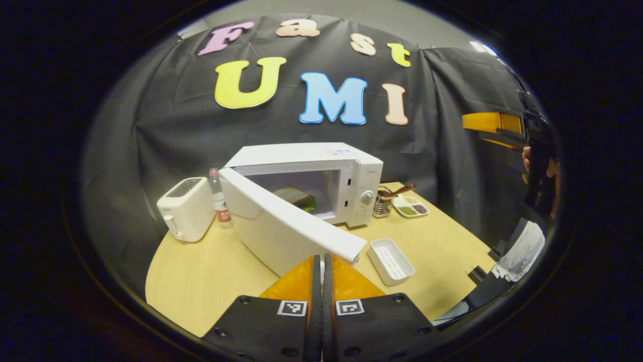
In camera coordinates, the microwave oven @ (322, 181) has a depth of 25.3 inches.
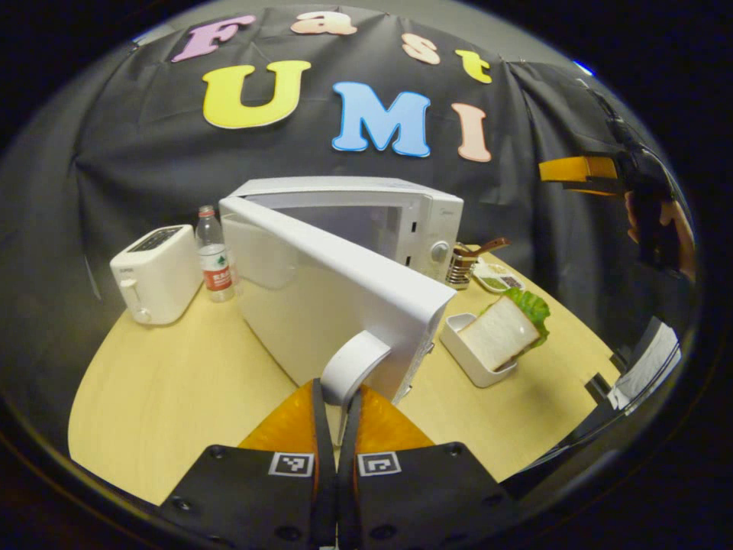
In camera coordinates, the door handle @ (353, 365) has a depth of 4.7 inches.
